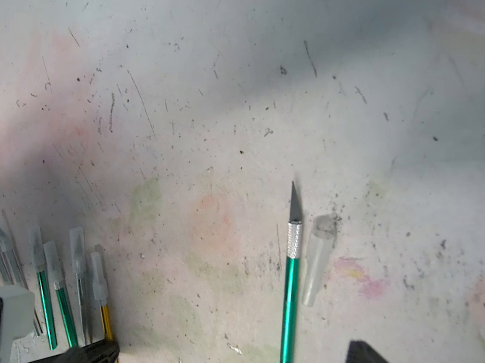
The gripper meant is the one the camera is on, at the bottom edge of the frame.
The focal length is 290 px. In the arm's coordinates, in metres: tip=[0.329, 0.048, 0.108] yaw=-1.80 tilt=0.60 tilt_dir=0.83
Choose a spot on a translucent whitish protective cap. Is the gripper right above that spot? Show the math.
Translucent whitish protective cap: at (322, 236)
Where the gripper would land: (292, 256)
Offset right in the image ~ 0.015 m
Offset up in the image ~ 0.014 m
Image right, in the arm's axes = (cos(yaw), sin(yaw)) = (cos(-1.80), sin(-1.80)) = (-0.227, -0.974)
Image up, in the arm's axes = (-sin(yaw), cos(yaw)) = (0.974, -0.227)
Move = offset right * image right + offset up * image up = 0.015 * (-0.227, -0.974) + 0.014 * (0.974, -0.227) = (0.010, -0.018) m
Goal = tip + move = (0.329, 0.048) + (0.010, -0.018) = (0.339, 0.030) m
Distance to move = sqrt(0.010**2 + (-0.018)**2) = 0.021 m
Lined up (within 0.02 m)? 0.021 >= 0.02, so no
